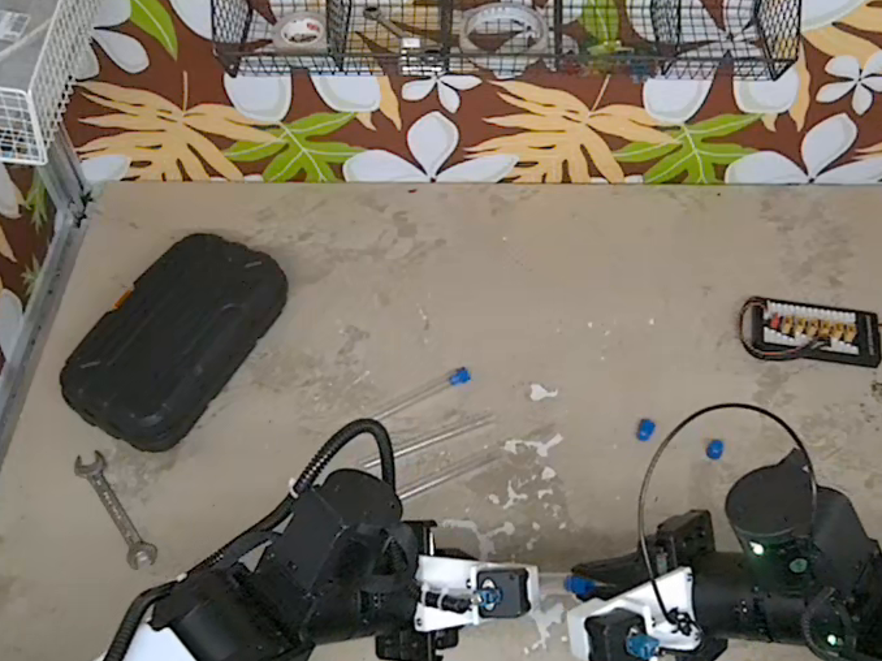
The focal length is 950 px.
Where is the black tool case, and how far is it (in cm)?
(176, 341), 100.5 cm
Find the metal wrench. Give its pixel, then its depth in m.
(141, 554), 0.920 m
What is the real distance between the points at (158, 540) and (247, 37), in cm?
51.7
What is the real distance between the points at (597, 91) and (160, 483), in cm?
66.9
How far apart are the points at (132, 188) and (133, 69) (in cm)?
18.4
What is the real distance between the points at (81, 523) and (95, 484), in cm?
4.0
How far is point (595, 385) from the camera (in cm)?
105.6
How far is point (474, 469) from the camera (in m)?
0.980
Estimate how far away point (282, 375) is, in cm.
105.9
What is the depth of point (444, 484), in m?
0.968
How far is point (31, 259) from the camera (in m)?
1.184
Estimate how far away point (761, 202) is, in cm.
122.9
